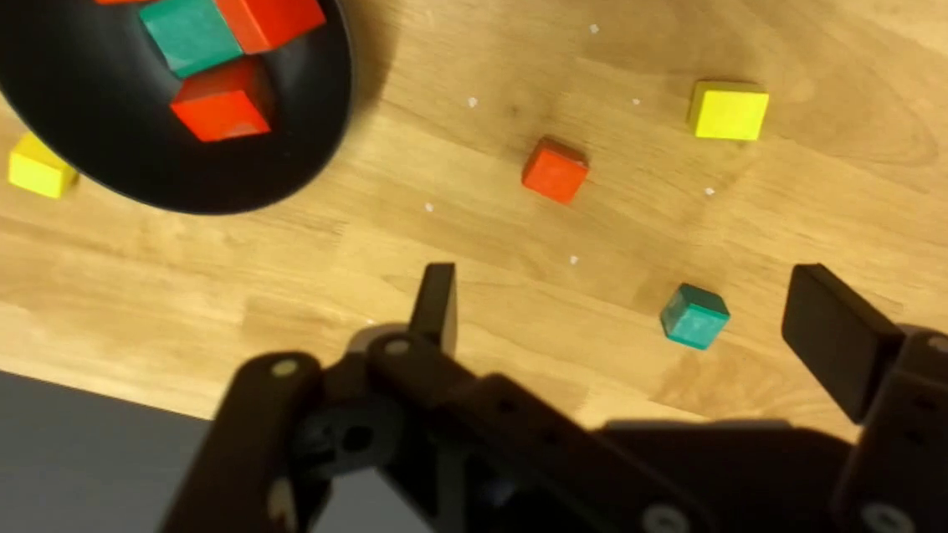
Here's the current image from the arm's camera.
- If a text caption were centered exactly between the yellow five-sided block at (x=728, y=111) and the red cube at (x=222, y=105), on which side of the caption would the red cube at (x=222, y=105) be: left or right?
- left
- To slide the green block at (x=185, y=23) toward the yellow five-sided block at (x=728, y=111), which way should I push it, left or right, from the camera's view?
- right
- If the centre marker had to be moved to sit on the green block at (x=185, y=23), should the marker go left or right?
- left
